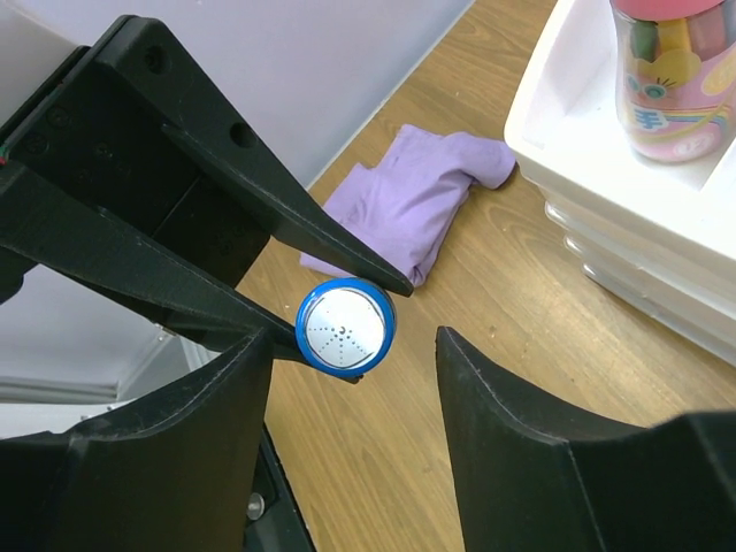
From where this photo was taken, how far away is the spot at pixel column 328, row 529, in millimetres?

About 491 millimetres.

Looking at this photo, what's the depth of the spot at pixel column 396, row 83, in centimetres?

About 68.0 centimetres from the camera.

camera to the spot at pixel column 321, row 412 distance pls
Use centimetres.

54.5 centimetres or so.

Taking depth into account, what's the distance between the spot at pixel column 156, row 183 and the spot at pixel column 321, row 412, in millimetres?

Roughly 433 millimetres.

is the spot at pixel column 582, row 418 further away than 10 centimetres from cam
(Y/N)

N

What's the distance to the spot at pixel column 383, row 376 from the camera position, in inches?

Depth: 20.1 inches.

